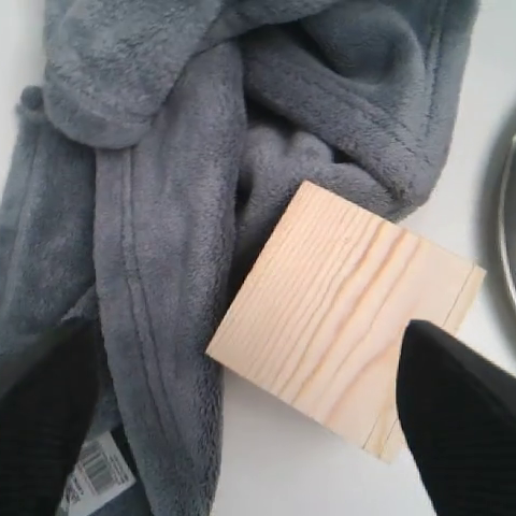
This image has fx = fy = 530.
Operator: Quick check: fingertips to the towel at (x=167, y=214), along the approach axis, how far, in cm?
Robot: 14.0
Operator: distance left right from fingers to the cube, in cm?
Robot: right by 4.2
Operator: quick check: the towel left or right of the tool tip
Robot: left
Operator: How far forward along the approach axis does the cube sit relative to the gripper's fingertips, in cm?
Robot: 7.8
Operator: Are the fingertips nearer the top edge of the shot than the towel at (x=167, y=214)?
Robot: no
